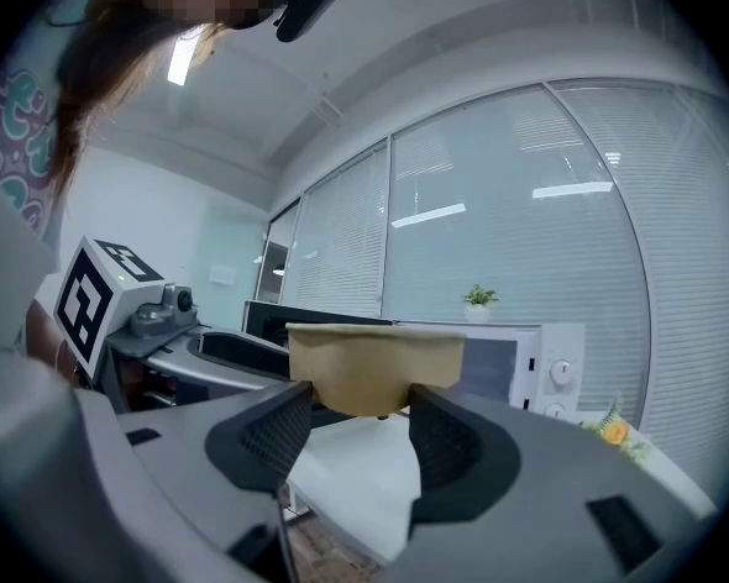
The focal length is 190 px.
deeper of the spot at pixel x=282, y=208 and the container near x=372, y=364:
spot at pixel x=282, y=208
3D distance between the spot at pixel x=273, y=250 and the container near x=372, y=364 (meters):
2.51
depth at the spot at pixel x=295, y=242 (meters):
1.67
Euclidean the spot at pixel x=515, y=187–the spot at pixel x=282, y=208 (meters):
2.31
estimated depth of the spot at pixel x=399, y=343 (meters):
0.10
